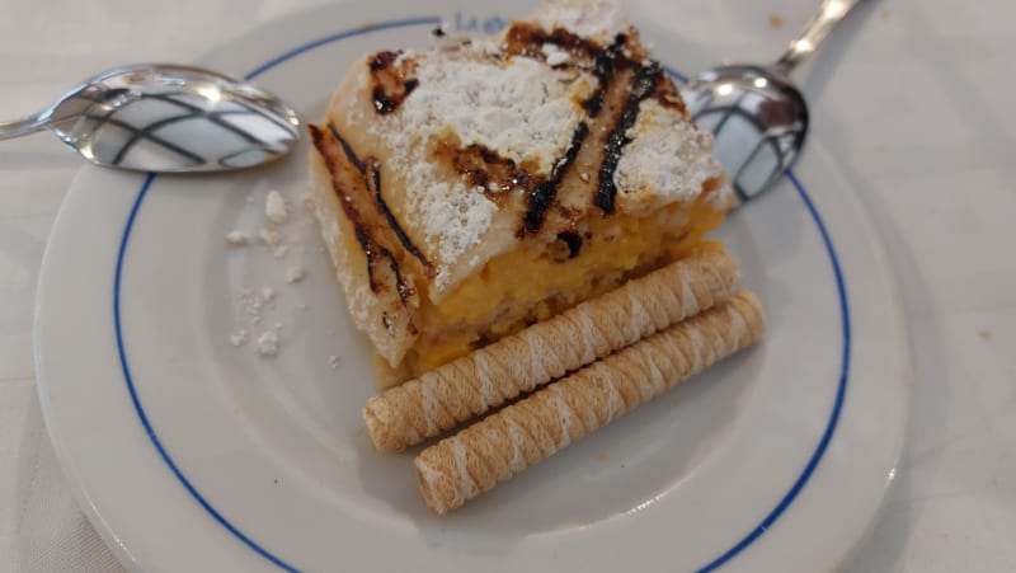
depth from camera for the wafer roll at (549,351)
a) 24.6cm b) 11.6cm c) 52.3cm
a
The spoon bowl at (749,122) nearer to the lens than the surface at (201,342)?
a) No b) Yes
a
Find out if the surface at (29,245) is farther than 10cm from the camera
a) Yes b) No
a
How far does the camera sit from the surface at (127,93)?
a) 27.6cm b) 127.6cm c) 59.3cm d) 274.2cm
a
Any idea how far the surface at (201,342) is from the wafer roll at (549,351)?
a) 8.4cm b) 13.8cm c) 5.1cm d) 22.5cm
a
